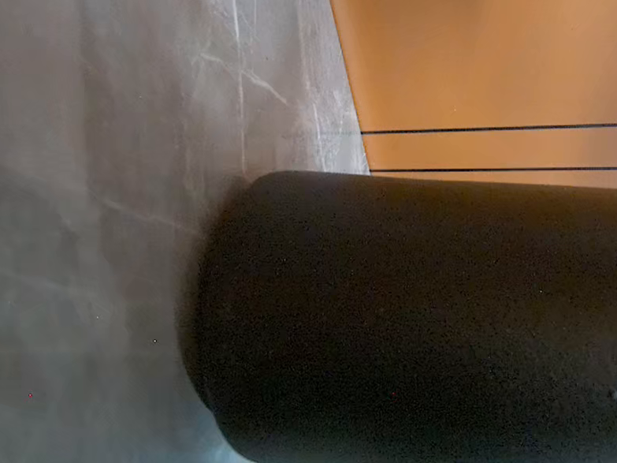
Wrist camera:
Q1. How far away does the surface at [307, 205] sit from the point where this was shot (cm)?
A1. 16.3 cm.

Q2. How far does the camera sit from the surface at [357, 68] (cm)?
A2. 35.6 cm.

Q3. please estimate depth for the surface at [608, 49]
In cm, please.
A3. 29.8 cm.

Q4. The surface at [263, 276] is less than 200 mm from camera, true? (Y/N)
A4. Y.

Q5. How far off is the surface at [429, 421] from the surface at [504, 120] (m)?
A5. 0.265 m.

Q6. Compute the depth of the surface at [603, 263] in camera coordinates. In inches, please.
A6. 5.0 in.

